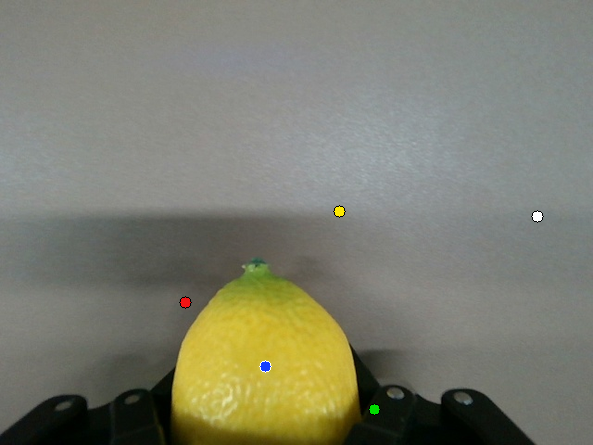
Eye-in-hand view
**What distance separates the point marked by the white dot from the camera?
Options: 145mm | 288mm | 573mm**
145mm

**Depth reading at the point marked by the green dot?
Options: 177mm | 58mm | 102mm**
102mm

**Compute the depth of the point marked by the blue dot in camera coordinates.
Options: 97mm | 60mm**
97mm

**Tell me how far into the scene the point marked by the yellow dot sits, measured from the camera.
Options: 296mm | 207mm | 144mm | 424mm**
144mm

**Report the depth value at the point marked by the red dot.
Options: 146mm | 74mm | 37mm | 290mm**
146mm

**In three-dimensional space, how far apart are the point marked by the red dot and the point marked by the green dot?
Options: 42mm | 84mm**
84mm

